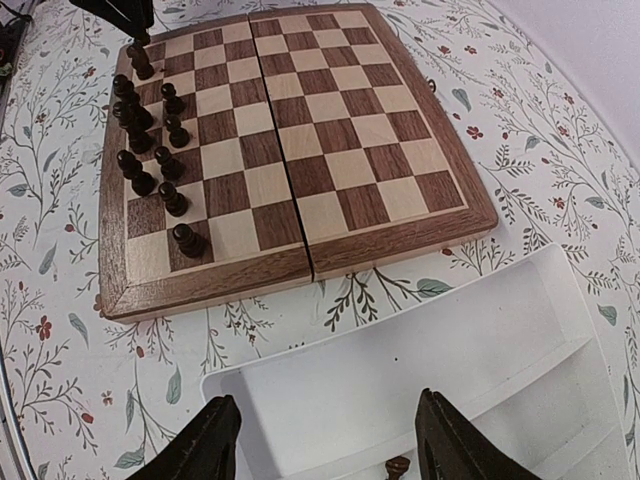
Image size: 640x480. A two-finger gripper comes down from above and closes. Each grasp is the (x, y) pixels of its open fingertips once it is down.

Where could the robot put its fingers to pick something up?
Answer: [[170, 150], [187, 121]]

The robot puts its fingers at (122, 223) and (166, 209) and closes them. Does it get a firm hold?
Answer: No

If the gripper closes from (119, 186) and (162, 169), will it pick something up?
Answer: Yes

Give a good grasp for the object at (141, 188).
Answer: [[111, 175], [171, 189]]

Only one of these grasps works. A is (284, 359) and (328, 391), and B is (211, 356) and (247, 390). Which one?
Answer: B

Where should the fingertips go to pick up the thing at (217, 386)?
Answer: [[211, 356], [242, 391]]

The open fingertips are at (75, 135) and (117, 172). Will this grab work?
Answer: No

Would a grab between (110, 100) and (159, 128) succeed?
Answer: Yes

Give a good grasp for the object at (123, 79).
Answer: [[112, 122], [154, 110]]

